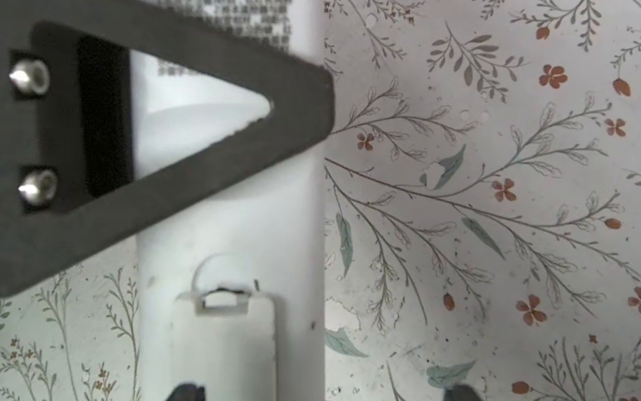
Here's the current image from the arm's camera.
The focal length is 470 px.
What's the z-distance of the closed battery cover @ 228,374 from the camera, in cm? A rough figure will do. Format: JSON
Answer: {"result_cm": 12}
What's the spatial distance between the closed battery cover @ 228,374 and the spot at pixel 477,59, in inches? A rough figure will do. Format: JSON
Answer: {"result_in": 10}
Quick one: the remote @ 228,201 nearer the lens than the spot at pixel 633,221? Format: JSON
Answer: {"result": true}
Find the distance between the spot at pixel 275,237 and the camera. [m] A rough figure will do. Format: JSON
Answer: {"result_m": 0.12}
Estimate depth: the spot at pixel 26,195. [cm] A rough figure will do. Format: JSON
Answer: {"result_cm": 9}
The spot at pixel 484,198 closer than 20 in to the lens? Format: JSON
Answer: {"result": true}
